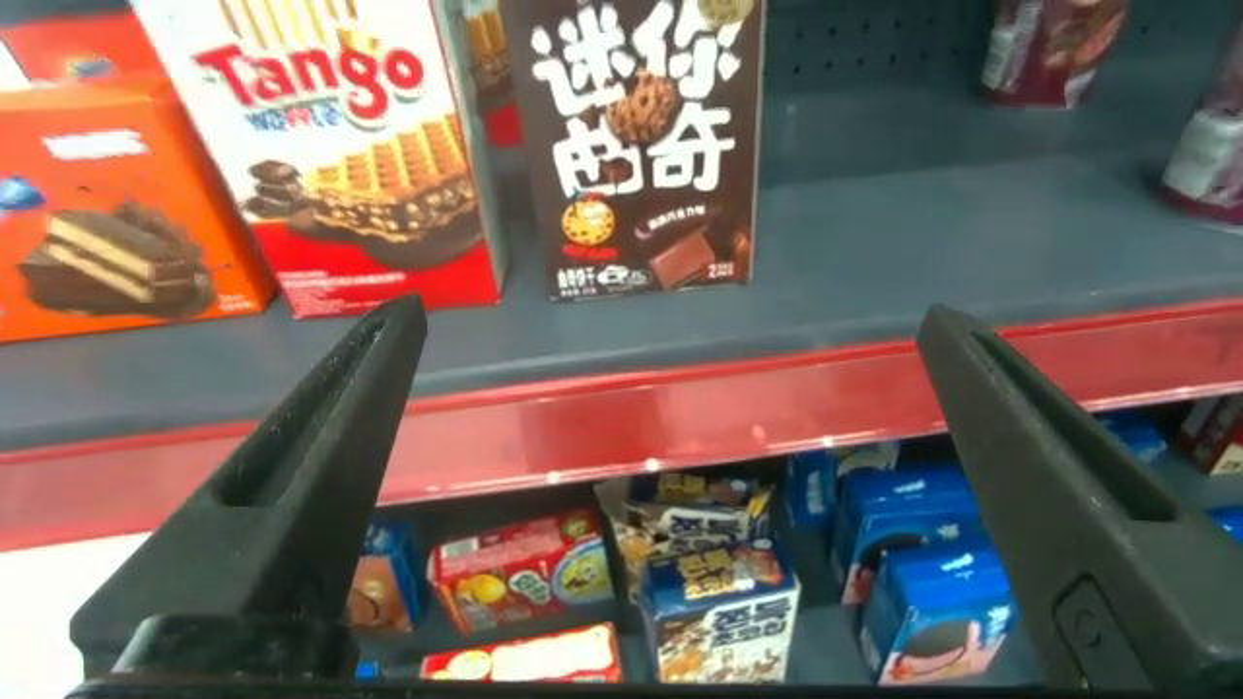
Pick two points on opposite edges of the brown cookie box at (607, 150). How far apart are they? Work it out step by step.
Actual span: about 9.2 cm
Edge pixels: (523, 150), (758, 150)
Span in the image = 758 - 523 = 235 px
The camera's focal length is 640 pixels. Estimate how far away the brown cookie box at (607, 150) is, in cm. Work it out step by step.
Depth = focal length * actual span / span in the image = 640 * 9.2 / 235 = 25.1 cm
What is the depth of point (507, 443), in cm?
25.1
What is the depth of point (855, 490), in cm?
54.1
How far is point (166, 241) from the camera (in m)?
0.267
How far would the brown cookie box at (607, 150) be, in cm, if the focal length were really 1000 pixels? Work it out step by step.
Depth = focal length * actual span / span in the image = 1000 * 9.2 / 235 = 39.1 cm
